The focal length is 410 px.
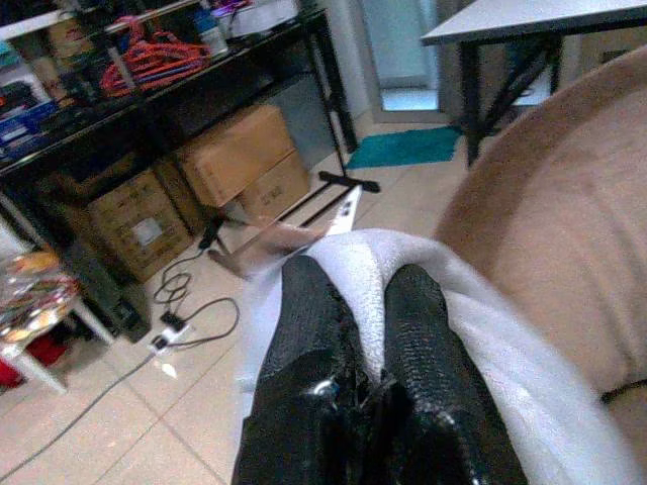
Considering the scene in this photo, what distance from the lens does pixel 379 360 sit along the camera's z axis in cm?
6.3

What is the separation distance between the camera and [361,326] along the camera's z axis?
0.217 ft

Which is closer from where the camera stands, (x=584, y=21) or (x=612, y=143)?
(x=612, y=143)

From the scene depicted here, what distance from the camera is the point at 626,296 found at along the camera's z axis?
430mm

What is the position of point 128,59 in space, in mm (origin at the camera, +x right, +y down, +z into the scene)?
(-566, -513, 1164)

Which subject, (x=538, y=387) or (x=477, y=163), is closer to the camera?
(x=538, y=387)

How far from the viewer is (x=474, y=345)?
0.09 meters

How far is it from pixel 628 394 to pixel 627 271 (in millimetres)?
177

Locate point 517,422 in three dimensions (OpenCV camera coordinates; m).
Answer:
(0.038, 0.037, 0.082)

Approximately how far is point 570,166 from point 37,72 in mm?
1774

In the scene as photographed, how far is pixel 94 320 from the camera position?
1375mm

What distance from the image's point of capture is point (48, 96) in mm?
1505

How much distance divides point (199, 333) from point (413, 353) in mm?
1378

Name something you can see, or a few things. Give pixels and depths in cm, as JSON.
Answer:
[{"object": "pale fabric", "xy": [486, 343], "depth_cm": 9.3}]

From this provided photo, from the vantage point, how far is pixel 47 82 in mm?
1506

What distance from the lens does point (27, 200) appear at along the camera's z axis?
1117 millimetres

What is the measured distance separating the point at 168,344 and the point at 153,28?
94.7 centimetres

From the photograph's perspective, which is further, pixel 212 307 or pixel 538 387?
pixel 212 307
